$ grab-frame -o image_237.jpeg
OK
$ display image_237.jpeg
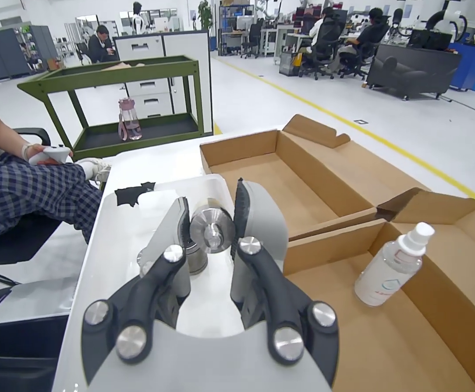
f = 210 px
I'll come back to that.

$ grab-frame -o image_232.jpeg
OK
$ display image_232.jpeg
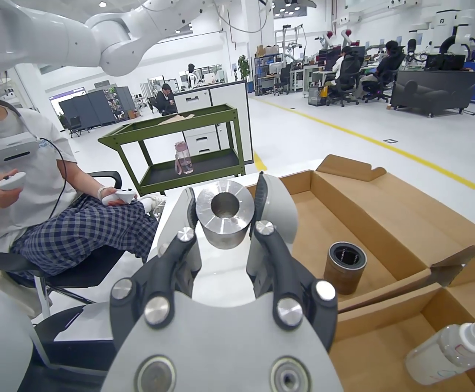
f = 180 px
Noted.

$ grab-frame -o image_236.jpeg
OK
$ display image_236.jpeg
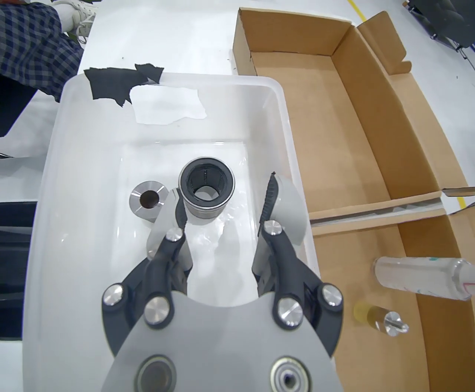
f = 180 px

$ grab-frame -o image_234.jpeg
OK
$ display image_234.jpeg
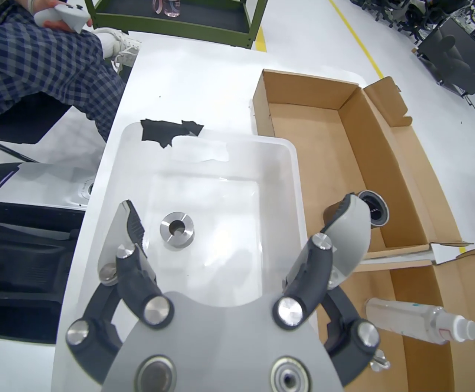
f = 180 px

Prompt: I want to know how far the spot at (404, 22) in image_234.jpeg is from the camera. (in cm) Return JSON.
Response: {"estimate_cm": 257.3}

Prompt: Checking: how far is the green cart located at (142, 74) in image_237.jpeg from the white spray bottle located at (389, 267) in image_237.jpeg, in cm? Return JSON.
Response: {"estimate_cm": 98.7}

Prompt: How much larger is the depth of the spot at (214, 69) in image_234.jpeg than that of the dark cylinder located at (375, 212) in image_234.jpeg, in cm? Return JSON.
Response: {"estimate_cm": 15.7}

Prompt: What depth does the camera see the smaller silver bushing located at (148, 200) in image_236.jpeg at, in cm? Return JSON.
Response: {"estimate_cm": 17.8}

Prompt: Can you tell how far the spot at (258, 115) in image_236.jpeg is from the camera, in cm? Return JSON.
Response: {"estimate_cm": 20.6}

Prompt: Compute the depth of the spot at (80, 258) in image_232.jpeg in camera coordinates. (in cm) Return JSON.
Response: {"estimate_cm": 48.0}

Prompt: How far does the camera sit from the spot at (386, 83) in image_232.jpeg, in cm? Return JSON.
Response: {"estimate_cm": 316.4}

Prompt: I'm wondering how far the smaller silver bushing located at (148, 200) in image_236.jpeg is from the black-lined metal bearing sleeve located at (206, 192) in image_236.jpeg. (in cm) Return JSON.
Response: {"estimate_cm": 7.3}

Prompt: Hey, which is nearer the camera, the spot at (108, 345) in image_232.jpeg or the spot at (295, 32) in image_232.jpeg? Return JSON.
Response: {"estimate": "spot at (108, 345) in image_232.jpeg"}

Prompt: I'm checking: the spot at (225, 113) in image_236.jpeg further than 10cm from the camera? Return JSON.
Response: {"estimate": true}

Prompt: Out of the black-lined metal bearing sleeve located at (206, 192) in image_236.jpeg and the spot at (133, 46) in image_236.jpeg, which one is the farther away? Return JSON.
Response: {"estimate": "spot at (133, 46) in image_236.jpeg"}

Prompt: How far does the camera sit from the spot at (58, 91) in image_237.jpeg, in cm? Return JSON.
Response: {"estimate_cm": 74.7}

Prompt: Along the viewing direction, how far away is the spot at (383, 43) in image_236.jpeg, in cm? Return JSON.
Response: {"estimate_cm": 31.4}

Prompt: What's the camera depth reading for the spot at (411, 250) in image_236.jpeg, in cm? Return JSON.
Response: {"estimate_cm": 23.0}

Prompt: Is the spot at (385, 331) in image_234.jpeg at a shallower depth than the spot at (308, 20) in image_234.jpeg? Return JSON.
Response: {"estimate": true}

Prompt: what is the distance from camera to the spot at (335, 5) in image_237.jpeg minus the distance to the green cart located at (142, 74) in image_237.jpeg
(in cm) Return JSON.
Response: {"estimate_cm": 290.2}

